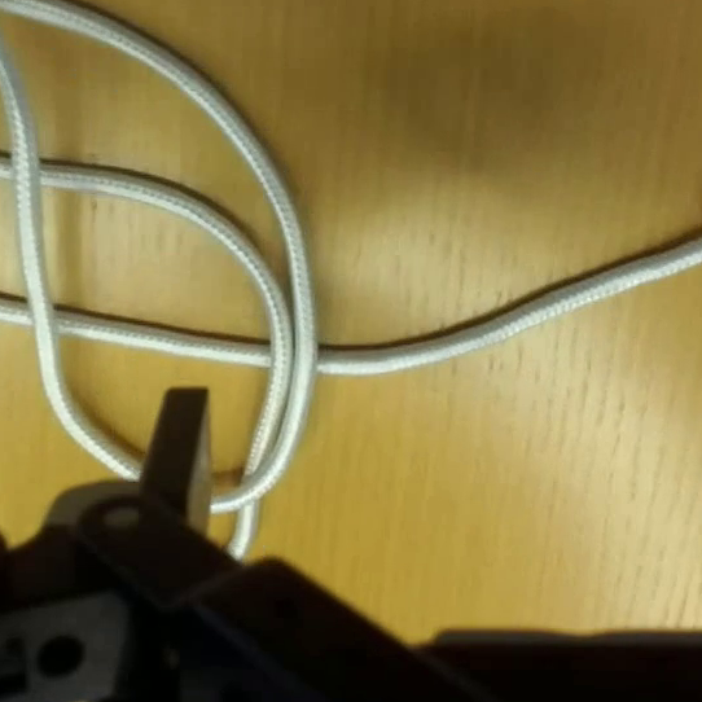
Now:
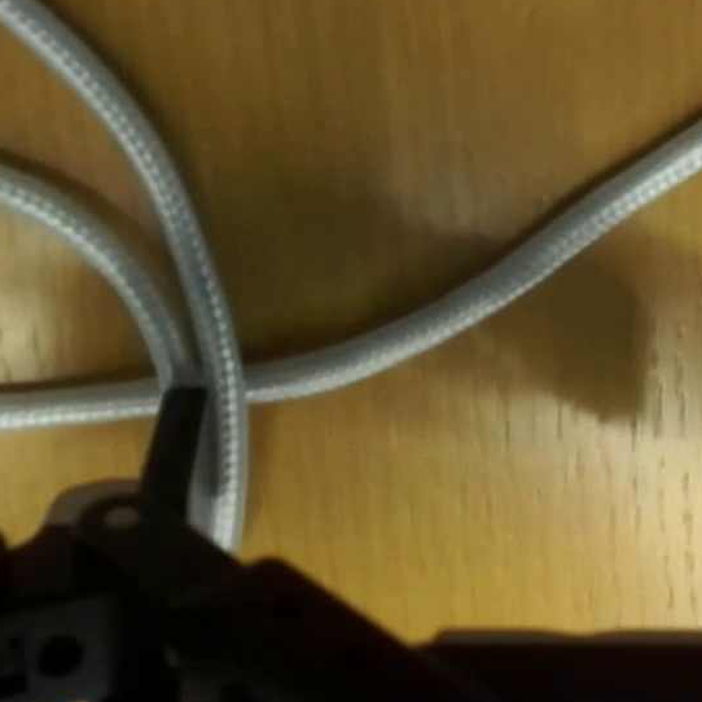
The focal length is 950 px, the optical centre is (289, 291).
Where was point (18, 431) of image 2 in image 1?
[178, 356]
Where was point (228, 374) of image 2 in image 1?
[307, 353]
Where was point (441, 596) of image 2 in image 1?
[401, 511]
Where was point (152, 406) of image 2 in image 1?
[257, 359]
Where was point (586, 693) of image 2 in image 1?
on the gripper
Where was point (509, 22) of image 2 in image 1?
[513, 187]
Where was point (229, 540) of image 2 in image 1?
[284, 446]
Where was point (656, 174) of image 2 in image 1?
[581, 292]
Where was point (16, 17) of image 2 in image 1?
[234, 131]
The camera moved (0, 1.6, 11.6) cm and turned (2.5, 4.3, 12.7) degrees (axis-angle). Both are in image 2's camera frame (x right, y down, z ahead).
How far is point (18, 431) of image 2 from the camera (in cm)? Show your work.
In image 1: (178, 356)
Lens distortion: small
Corrected for the turn = (178, 356) rotated by (-2.5, -4.3, -12.7) degrees = (127, 430)
Shift in x = 127 − 18 = 109 px
Pixels from centre = 127 − 289 = -162 px
Depth = (focal length × move right − pixels from centre × move ahead) / shift = (950 × 0 − (-162) × 11.6) / 109 = (0 − (-1879.2)) / 109 = 1879.2 / 109 = 17.2 cm
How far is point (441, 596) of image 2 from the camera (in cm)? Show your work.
In image 1: (401, 511)
Lens distortion: small
Corrected for the turn = (401, 511) rotated by (-2.5, -4.3, -12.7) degrees = (381, 531)
Shift in y = 531 − 596 = -65 px
Pixels from centre = 531 − 291 = 240 px
Depth = (focal length × move down − pixels from centre × move ahead) / shift = (950 × 1.6 − 240 × 11.6) / (-65) = (1520 − 2784) / (-65) = -1264 / (-65) = 19.4 cm
